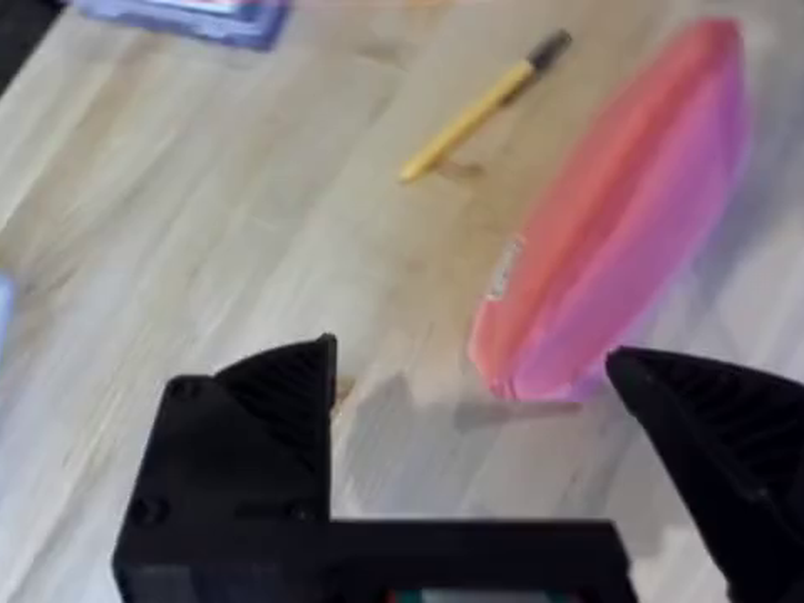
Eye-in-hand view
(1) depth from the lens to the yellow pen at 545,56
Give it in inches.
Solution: 16.1 in
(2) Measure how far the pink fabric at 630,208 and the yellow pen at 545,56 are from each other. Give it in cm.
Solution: 16.4 cm
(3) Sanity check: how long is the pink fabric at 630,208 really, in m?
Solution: 0.212 m
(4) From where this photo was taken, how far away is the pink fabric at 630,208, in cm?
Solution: 29.7 cm
